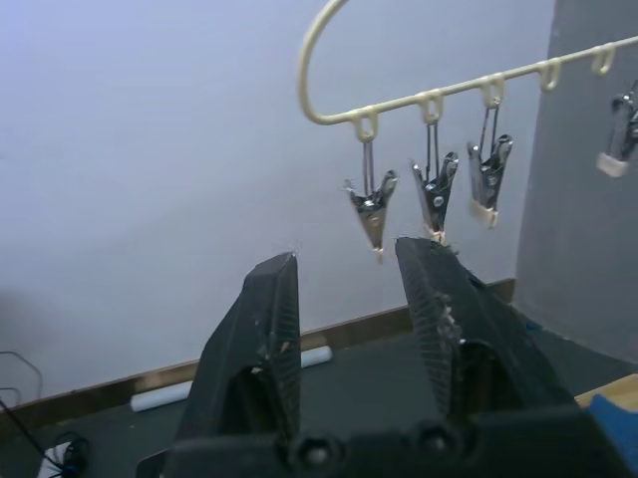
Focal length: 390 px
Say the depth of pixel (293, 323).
The depth is 8.5 centimetres.
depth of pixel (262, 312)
Roughly 7.6 centimetres.
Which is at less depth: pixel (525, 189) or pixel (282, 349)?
Pixel (282, 349) is nearer the lens.
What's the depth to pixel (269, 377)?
Close to 6.9 centimetres.
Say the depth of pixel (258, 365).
Depth: 6.8 centimetres.
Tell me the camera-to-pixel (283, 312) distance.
I'd estimate 8.0 centimetres.
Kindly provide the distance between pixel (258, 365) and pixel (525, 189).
Around 106.6 centimetres.
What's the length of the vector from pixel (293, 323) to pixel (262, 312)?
I get 1.1 centimetres.
